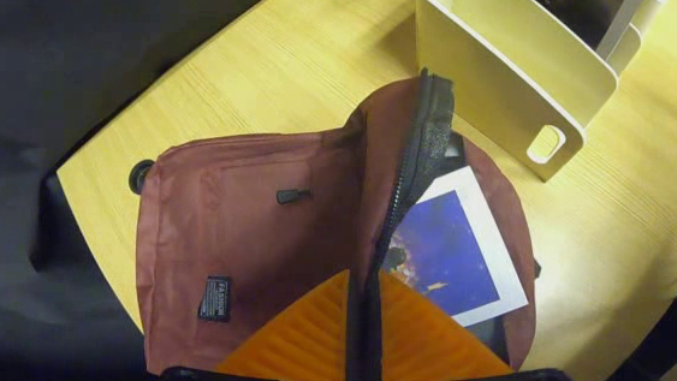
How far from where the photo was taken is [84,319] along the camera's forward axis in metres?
0.485

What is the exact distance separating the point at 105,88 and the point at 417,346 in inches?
21.56

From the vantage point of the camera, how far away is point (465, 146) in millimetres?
376

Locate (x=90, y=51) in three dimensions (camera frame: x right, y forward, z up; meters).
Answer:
(-0.317, 0.383, 0.183)

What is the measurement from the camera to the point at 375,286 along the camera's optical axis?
13.5 centimetres

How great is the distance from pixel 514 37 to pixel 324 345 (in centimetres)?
42.8

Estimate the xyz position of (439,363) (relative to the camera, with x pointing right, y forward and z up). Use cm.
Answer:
(2.6, 9.2, -5.4)

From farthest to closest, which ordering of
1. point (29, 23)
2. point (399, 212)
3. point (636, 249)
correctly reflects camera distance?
point (636, 249) → point (29, 23) → point (399, 212)

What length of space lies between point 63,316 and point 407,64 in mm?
684

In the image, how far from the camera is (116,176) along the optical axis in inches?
20.21

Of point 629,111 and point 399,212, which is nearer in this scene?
point 399,212

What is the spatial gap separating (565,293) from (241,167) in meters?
0.395

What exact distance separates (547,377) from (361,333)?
0.186 feet

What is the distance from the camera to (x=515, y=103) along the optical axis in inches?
13.59

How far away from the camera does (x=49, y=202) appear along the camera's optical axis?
508 millimetres

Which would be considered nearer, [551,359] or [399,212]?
[399,212]

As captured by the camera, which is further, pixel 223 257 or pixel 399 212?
pixel 223 257

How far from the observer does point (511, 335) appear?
0.320 meters

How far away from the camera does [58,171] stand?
1.740 feet

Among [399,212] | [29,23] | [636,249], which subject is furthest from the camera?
[636,249]

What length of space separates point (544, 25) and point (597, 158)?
0.690 ft

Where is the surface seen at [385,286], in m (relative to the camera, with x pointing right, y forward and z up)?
(0.017, 0.138, -0.041)

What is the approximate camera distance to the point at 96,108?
18.94 inches
